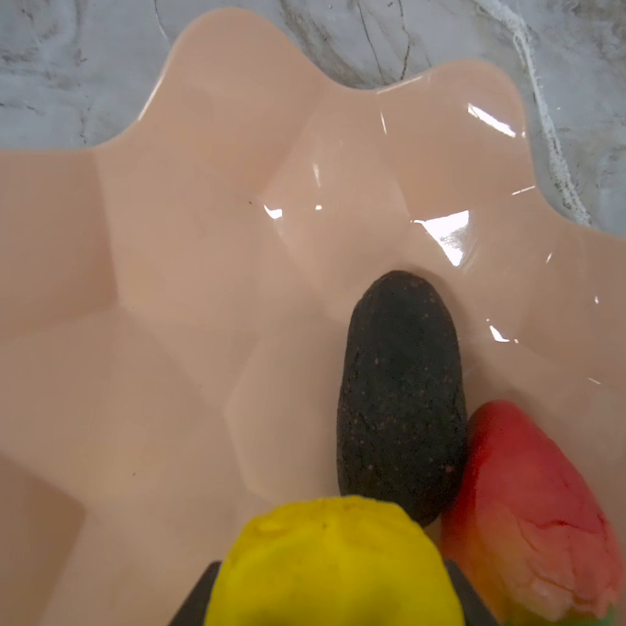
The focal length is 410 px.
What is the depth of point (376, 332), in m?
0.15
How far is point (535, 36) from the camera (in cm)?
24.8
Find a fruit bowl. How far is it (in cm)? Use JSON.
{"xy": [148, 275], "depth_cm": 15.4}
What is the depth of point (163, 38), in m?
0.20
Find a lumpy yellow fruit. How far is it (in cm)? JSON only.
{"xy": [335, 607], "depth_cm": 7.1}
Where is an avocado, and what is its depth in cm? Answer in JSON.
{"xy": [399, 402], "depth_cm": 13.9}
